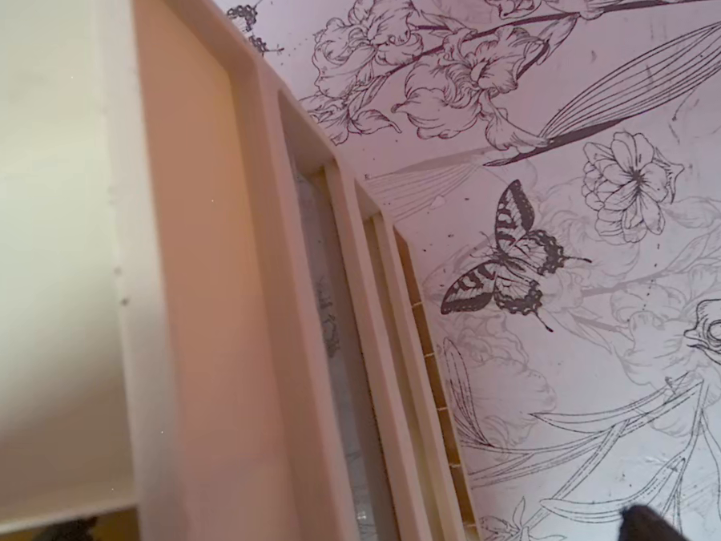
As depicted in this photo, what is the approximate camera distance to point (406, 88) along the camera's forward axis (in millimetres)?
374

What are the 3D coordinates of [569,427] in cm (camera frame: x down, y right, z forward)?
(8.3, 12.0, 32.0)

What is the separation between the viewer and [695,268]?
31.4cm

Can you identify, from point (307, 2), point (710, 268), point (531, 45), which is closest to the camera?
point (710, 268)

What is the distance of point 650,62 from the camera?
33.5 cm

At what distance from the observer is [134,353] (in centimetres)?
7.7

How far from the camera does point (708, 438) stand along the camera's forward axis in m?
0.302

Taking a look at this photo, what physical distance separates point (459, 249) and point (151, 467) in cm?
29.4

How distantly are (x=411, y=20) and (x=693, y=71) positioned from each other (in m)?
0.184

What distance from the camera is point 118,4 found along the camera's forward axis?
87mm

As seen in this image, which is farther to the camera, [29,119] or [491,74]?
[491,74]

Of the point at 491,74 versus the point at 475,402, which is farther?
the point at 491,74

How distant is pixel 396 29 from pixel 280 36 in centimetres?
9.0

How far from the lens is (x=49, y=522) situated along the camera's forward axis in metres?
0.093

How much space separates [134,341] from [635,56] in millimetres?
360

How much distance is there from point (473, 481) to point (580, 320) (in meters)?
0.109

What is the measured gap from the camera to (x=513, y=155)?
1.147 feet

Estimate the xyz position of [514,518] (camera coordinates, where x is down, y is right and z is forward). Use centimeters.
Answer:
(13.2, 8.8, 32.2)

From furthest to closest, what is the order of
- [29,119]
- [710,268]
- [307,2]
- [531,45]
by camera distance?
1. [307,2]
2. [531,45]
3. [710,268]
4. [29,119]

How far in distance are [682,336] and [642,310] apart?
0.078 ft

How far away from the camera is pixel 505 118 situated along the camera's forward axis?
35.4cm

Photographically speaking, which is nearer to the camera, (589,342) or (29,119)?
(29,119)

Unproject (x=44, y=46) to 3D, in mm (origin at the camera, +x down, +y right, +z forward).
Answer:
(-48, -72, 119)
